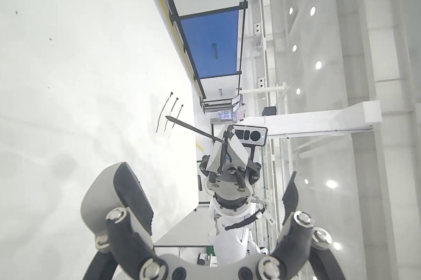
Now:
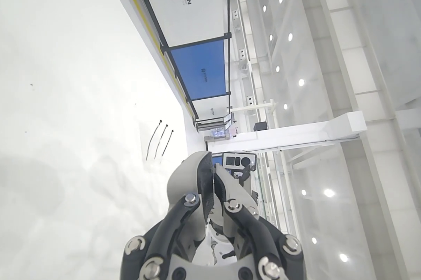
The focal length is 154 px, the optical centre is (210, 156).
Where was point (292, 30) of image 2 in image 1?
[316, 3]
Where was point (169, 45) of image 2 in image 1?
[179, 14]
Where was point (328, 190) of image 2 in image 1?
[331, 181]
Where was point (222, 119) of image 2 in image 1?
[230, 101]
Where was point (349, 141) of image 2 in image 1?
[360, 132]
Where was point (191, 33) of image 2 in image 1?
[204, 2]
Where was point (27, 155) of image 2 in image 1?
[47, 110]
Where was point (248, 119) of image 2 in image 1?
[257, 103]
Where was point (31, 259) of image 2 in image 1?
[56, 206]
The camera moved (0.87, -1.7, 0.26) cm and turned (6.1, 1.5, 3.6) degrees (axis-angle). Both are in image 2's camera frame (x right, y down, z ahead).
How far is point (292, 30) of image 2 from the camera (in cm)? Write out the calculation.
In image 1: (316, 3)
Lens distortion: small
With the camera's turn undone = (316, 3) rotated by (-6.1, -1.5, -3.6) degrees = (293, 29)
Shift in x = 293 − 292 = 1 px, too small to triangulate
Estimated depth ≈ 379.3 cm
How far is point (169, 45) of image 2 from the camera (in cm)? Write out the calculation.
In image 1: (179, 14)
Lens distortion: small
With the camera's turn undone = (179, 14) rotated by (-6.1, -1.5, -3.6) degrees = (170, 43)
Shift in y = 43 − 45 = -2 px, too small to triangulate
Estimated depth ≈ 168.3 cm
